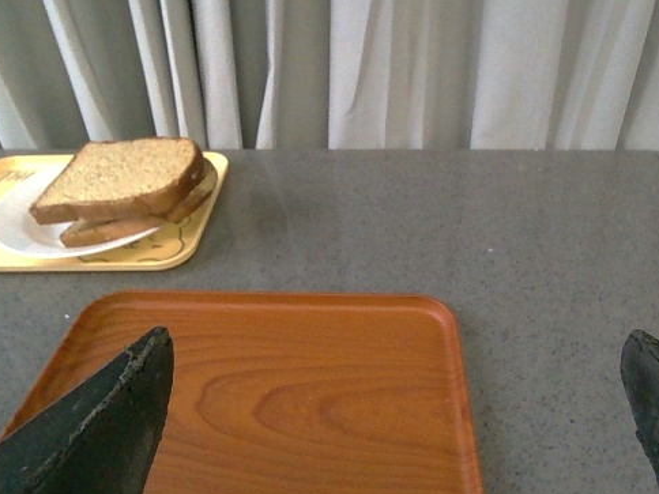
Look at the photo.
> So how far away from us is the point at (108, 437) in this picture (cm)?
approx. 7.9 centimetres
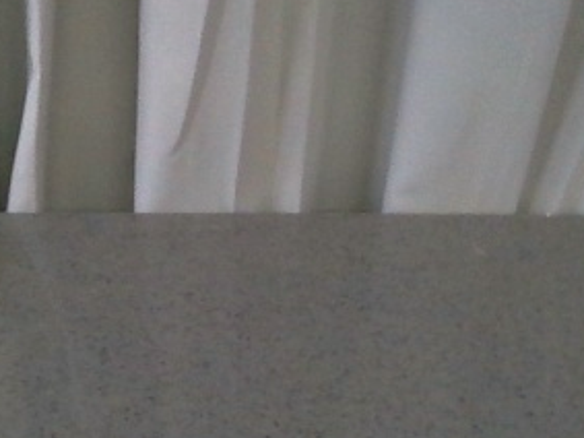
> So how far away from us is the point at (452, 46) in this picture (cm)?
approx. 55.6 centimetres
